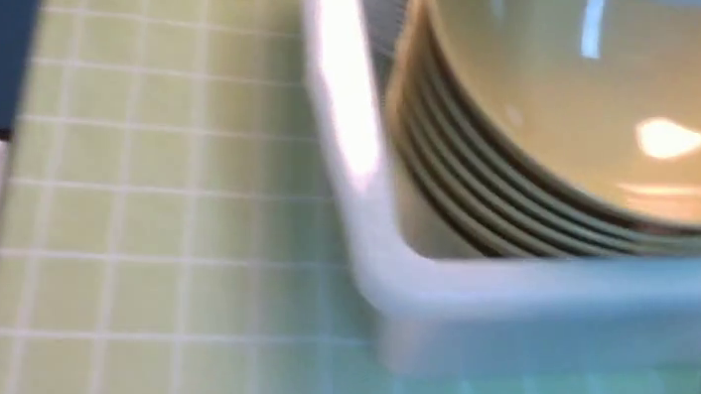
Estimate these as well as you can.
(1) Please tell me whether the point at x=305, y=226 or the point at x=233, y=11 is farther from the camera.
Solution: the point at x=233, y=11
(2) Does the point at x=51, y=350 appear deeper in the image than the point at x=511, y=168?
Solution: yes
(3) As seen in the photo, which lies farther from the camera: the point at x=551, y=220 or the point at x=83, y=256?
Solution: the point at x=83, y=256
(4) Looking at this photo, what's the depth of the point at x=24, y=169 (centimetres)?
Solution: 56.5 centimeters
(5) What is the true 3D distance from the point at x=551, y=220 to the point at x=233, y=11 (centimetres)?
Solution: 34.2 centimeters
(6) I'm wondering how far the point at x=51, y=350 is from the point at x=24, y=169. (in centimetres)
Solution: 12.3 centimeters
